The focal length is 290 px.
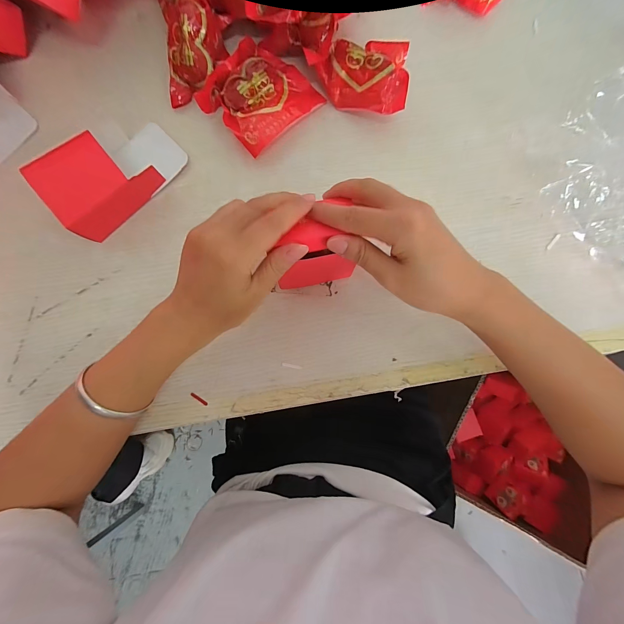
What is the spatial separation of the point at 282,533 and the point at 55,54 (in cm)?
56.0

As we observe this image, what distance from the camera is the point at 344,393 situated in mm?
273

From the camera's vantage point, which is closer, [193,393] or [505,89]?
[193,393]

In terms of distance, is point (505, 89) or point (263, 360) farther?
point (505, 89)

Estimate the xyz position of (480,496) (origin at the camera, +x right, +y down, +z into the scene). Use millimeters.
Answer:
(454, 495, 775)

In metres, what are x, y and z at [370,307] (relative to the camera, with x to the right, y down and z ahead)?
(0.058, -0.004, 0.282)

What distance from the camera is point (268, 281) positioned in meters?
0.21

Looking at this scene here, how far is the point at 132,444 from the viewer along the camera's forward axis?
34.75 inches

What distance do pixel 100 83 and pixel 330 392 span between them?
431 mm

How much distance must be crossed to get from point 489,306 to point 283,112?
0.27m

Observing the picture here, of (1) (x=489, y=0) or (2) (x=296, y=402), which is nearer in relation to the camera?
(2) (x=296, y=402)

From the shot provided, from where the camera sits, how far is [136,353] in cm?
21.6

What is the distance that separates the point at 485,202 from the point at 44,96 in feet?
1.66

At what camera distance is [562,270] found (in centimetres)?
28.4

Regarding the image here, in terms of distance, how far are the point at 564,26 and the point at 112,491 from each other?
1.34m

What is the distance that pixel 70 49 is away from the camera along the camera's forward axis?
1.113 feet

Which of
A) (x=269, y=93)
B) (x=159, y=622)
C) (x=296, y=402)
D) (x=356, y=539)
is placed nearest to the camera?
(x=159, y=622)

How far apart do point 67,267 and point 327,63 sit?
34.1 centimetres

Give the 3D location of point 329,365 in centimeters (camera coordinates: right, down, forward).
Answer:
(1.7, 5.2, 27.9)

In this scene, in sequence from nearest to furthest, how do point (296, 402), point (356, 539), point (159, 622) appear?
point (159, 622), point (356, 539), point (296, 402)

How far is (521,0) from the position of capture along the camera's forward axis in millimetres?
326

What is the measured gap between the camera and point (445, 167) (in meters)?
0.31

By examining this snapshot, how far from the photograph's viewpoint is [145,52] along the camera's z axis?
337 mm
